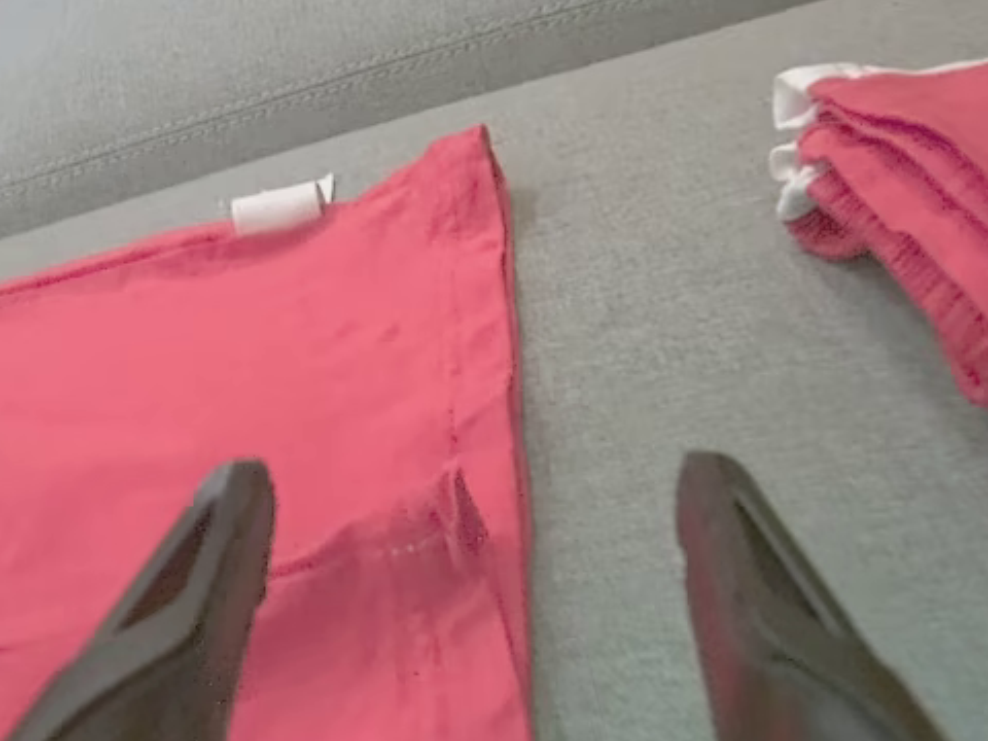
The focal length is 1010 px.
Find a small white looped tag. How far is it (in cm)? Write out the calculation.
Position in the image: (278, 208)
Endpoints: (233, 220), (331, 195)
Size in the image = sqrt((331 - 233)^2 + (220 - 195)^2) = 101 px
Physical size: about 2.9 cm
Depth = focal length * physical size / size in the image = 1010 * 2.9 / 101 = 29.0 cm
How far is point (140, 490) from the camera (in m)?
0.223
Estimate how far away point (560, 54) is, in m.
0.494
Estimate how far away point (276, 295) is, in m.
0.271
